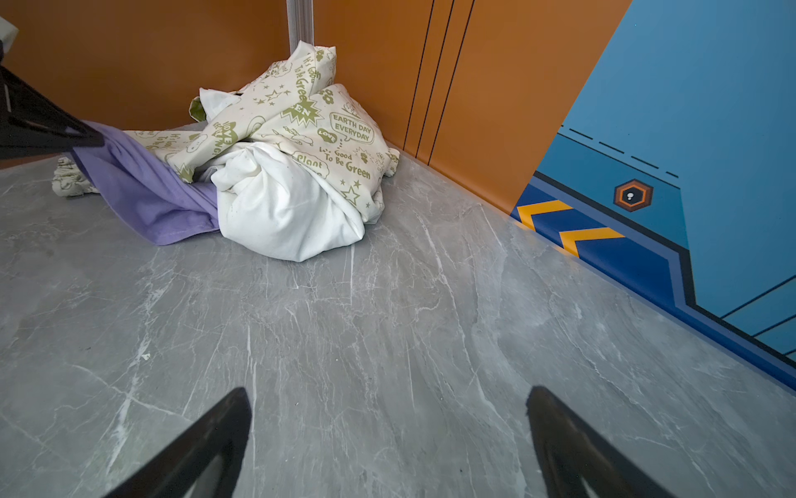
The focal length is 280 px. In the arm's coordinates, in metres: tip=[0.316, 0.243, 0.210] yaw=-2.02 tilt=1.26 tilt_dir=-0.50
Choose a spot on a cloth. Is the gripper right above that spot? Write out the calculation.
Cloth: pixel (167, 208)
Going straight down, the gripper lands at: (351, 486)
Gap right in the picture: about -0.258 m
Gap up in the picture: about 0.253 m
Picture right, in the arm's axes = (cos(yaw), sin(yaw)) = (cos(-2.02), sin(-2.02)) = (-0.434, -0.901)
Picture up, in the arm's axes = (-sin(yaw), cos(yaw)) = (0.901, -0.434)
Move = gap right * picture right + gap up * picture up = -0.258 * (-0.434, -0.901) + 0.253 * (0.901, -0.434) = (0.340, 0.123) m
New position = tip + move = (0.316, 0.243) + (0.340, 0.123) = (0.656, 0.366) m
Length of the move = sqrt(0.340^2 + 0.123^2) = 0.362 m
Lined up (within 0.02 m)? 0.362 >= 0.02, so no
